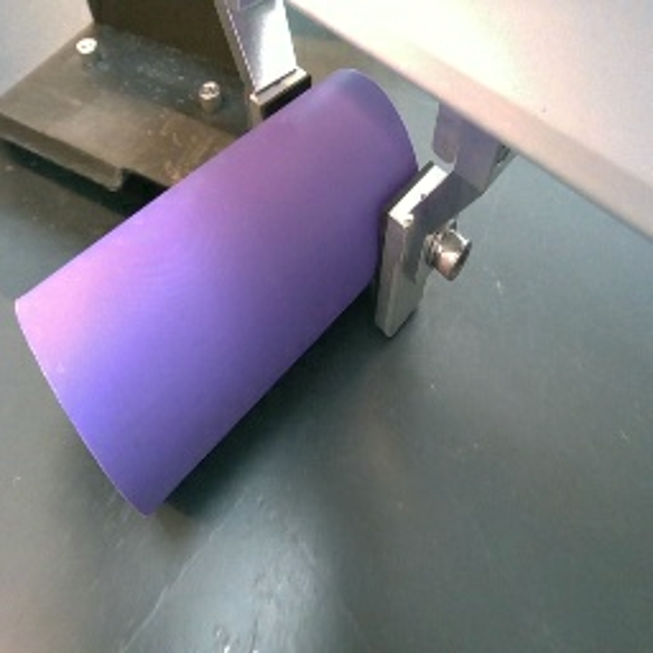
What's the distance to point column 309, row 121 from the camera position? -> 0.113 m
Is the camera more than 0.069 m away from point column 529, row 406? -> yep
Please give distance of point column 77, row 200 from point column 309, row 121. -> 0.115 m
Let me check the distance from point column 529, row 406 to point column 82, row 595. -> 0.135 m
